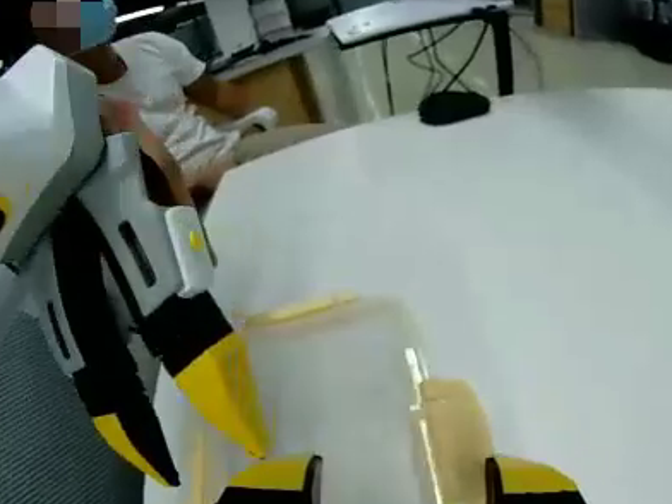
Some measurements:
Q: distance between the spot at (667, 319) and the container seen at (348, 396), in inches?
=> 8.9 inches
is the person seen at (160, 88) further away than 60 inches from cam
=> Nope
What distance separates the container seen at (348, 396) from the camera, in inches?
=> 8.4 inches
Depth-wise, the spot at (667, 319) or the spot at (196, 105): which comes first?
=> The spot at (667, 319)
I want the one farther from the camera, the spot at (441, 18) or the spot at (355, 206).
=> The spot at (441, 18)
